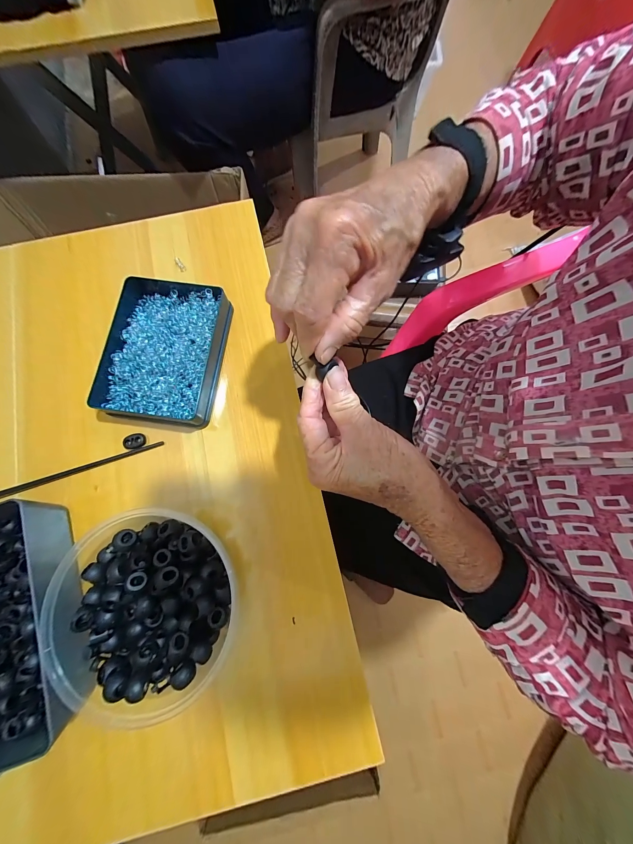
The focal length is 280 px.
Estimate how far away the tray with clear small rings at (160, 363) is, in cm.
29.7
